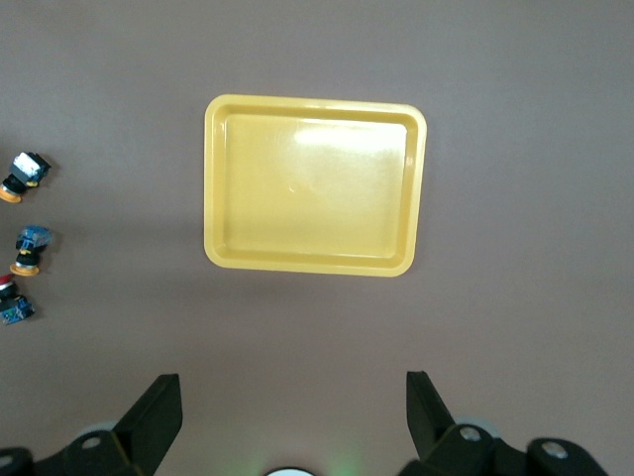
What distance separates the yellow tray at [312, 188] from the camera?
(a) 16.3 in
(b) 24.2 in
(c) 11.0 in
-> (b) 24.2 in
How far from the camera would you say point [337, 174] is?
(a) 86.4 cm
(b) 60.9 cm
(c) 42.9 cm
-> (b) 60.9 cm
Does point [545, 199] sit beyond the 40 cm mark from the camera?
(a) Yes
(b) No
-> (a) Yes
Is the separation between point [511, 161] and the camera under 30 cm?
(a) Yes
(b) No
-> (b) No
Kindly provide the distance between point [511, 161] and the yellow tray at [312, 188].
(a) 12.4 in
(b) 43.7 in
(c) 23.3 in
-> (a) 12.4 in
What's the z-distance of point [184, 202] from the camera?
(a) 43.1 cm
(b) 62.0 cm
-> (b) 62.0 cm
